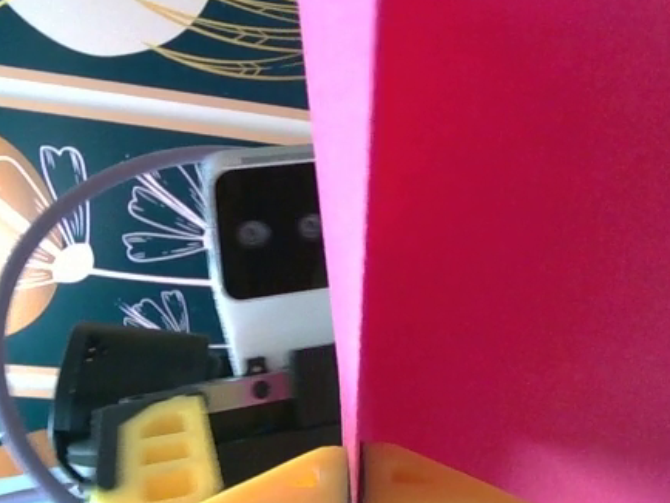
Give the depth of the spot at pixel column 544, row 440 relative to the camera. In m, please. 0.138 m
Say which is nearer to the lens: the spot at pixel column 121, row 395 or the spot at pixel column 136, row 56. the spot at pixel column 121, row 395
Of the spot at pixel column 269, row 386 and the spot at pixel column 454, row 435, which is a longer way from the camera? the spot at pixel column 269, row 386
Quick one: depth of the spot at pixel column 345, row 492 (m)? 0.074 m
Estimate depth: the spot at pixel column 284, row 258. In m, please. 0.191 m
